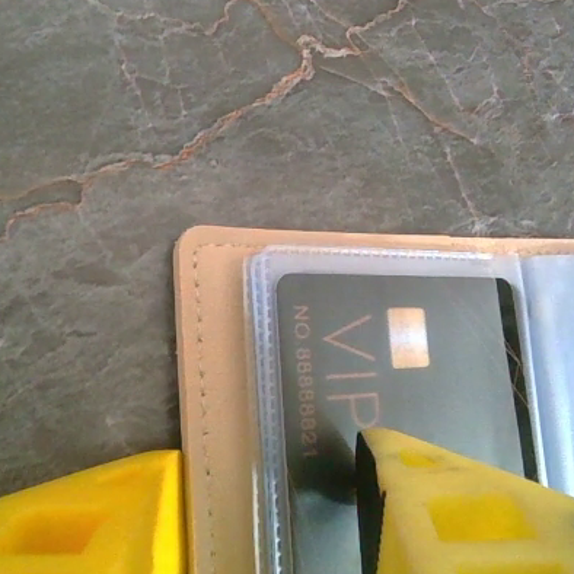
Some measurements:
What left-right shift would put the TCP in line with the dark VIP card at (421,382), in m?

Right: 0.026 m

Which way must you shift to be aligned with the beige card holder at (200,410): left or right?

Left

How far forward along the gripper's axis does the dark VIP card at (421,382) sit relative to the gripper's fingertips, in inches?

Roughly 0.6 in

